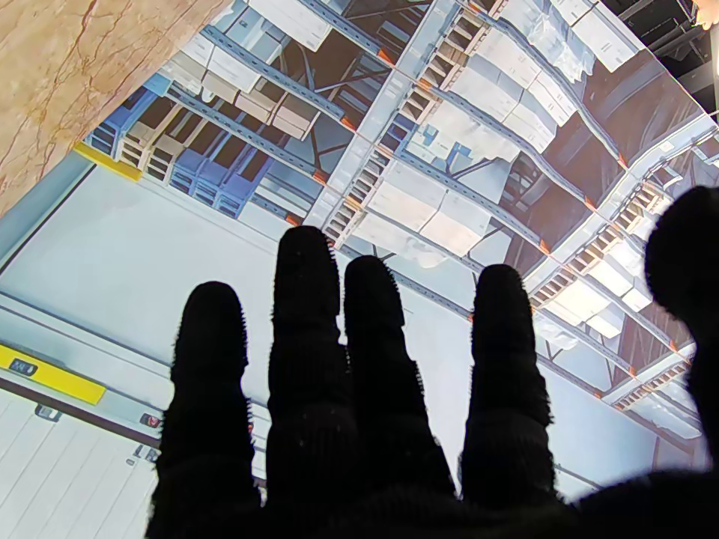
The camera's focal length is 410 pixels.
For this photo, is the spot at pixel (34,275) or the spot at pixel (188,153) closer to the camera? Closer: the spot at pixel (34,275)
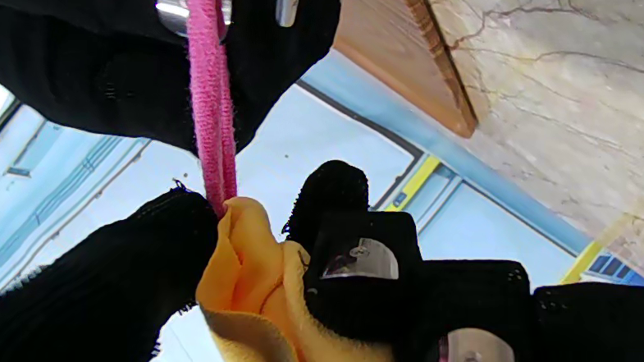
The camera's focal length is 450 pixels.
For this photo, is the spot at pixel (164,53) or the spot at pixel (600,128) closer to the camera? Closer: the spot at pixel (164,53)
